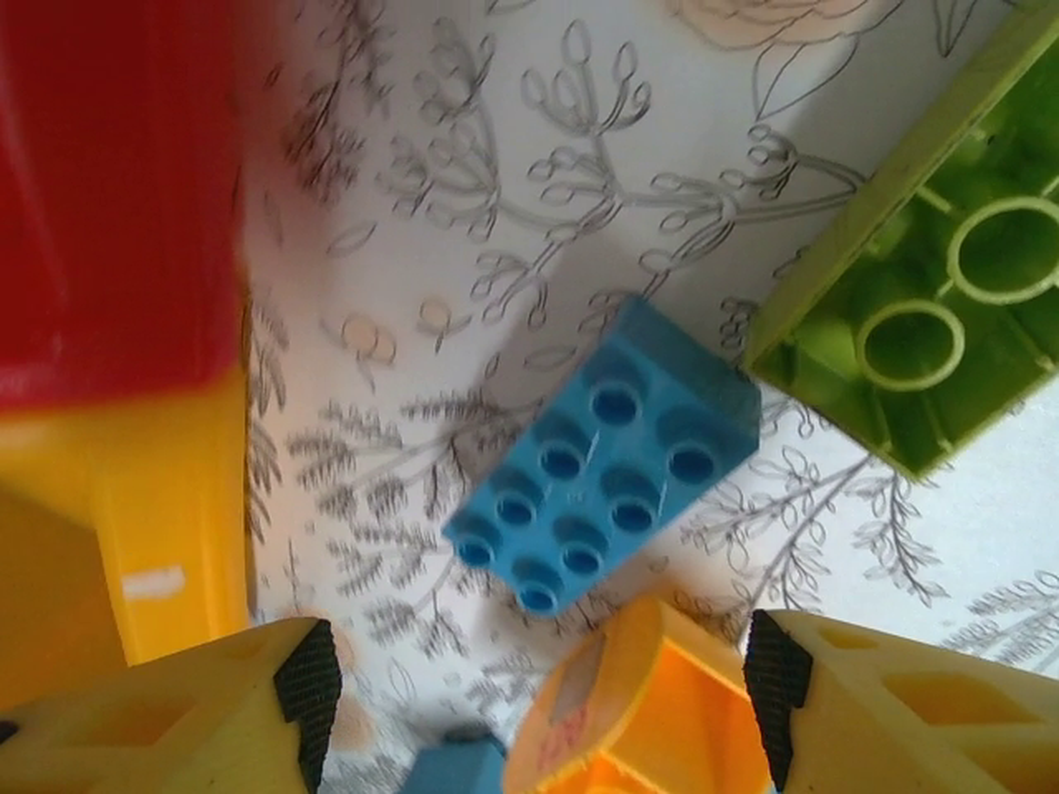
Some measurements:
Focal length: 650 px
As a shutter curtain closes across the frame starting from the right, which is hidden last, the large green brick at (927, 323) or the orange brick at (670, 728)?
[A] the large green brick
[B] the orange brick
=> B
If the large green brick at (927, 323) is handed over to where the blue six-stud brick at (604, 455) sits, which way does it travel in the image, right or left?
[A] right
[B] left
=> B
